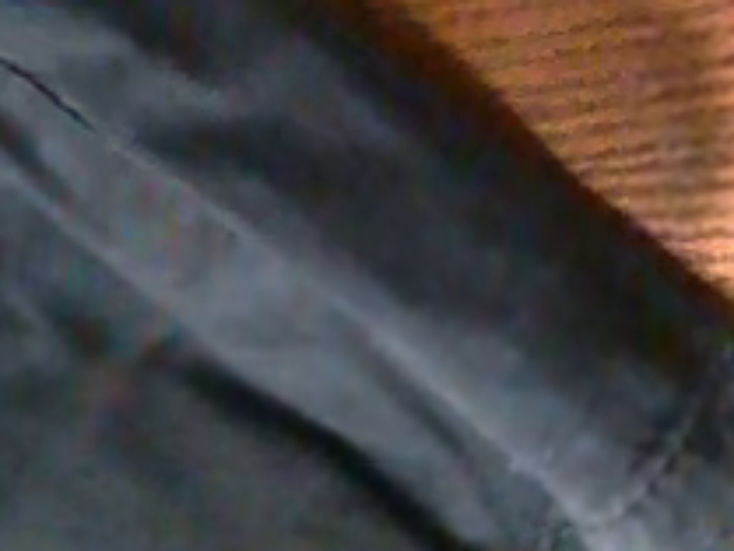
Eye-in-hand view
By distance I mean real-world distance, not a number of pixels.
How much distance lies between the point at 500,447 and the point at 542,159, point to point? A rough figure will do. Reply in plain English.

The estimated distance from the point at 542,159 to the point at 500,447 is 0.03 m.

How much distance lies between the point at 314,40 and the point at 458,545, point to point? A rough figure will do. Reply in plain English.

The estimated distance from the point at 458,545 to the point at 314,40 is 0.06 m.

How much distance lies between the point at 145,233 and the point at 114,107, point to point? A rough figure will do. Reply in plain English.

The estimated distance from the point at 114,107 to the point at 145,233 is 0.02 m.

